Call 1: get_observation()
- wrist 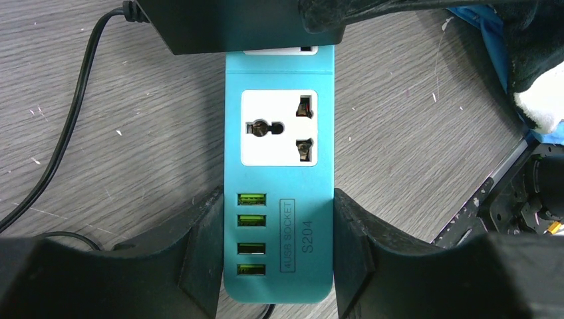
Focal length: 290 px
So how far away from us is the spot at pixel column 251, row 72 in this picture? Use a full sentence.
From the lens, the spot at pixel column 251, row 72 is about 12.5 cm away.
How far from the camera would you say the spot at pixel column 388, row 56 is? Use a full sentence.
From the lens, the spot at pixel column 388, row 56 is about 23.7 cm away.
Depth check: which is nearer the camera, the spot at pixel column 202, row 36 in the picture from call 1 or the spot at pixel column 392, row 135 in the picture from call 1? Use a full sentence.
Between the spot at pixel column 202, row 36 in the picture from call 1 and the spot at pixel column 392, row 135 in the picture from call 1, the one that comes first in depth is the spot at pixel column 202, row 36 in the picture from call 1.
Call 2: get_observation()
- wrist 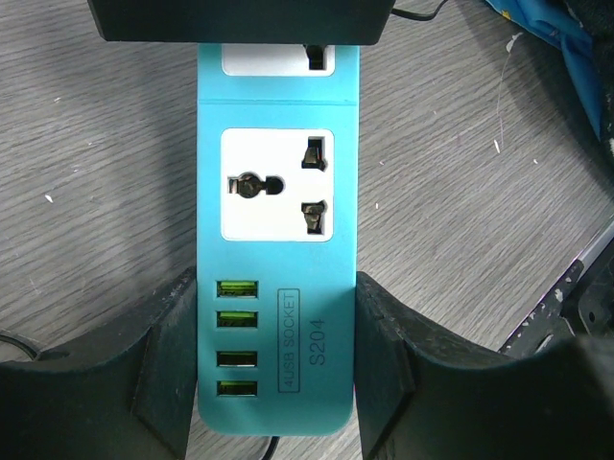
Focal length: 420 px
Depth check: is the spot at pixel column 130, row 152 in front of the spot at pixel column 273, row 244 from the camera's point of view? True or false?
false
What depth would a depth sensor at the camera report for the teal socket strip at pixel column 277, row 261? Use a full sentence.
The teal socket strip at pixel column 277, row 261 sits 12.4 cm from the camera.
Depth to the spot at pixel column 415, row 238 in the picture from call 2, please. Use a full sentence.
The z-distance from the camera to the spot at pixel column 415, row 238 in the picture from call 2 is 22.0 cm.
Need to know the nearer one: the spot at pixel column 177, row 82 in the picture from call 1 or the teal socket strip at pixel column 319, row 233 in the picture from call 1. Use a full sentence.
Comparing the spot at pixel column 177, row 82 in the picture from call 1 with the teal socket strip at pixel column 319, row 233 in the picture from call 1, the nearer to the camera is the teal socket strip at pixel column 319, row 233 in the picture from call 1.
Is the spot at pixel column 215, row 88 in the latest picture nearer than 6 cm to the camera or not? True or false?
false
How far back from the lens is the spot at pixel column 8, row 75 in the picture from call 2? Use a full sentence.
The range from the camera to the spot at pixel column 8, row 75 in the picture from call 2 is 13.7 cm.
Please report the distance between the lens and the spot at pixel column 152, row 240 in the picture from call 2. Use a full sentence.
From where the picture was taken, the spot at pixel column 152, row 240 in the picture from call 2 is about 15.2 cm away.
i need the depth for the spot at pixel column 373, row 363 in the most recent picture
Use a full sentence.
The photo places the spot at pixel column 373, row 363 in the most recent picture at a depth of 10.6 cm.
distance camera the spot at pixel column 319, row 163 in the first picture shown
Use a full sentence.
The photo places the spot at pixel column 319, row 163 in the first picture shown at a depth of 12.6 cm.
